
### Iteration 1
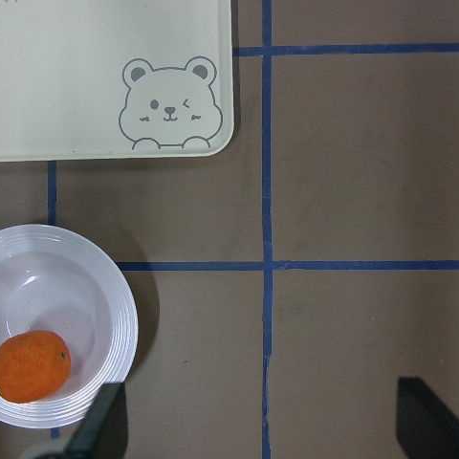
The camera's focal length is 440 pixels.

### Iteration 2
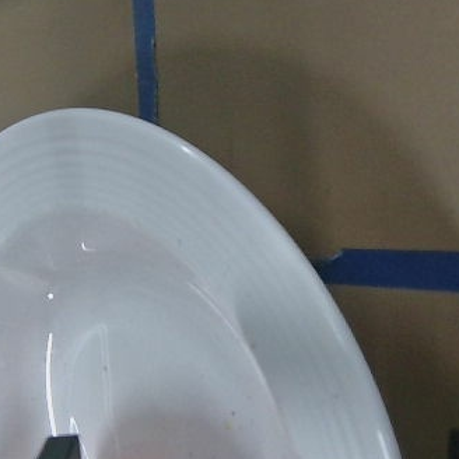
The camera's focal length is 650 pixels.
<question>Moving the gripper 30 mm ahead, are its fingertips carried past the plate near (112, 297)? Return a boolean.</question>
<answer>false</answer>
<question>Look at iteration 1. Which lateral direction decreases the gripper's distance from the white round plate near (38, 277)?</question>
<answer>left</answer>
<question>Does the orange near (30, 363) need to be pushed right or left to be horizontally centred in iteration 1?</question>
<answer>right</answer>
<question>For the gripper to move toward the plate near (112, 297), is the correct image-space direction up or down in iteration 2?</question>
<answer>up</answer>
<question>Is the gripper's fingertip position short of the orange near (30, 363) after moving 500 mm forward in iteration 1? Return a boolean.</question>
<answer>false</answer>
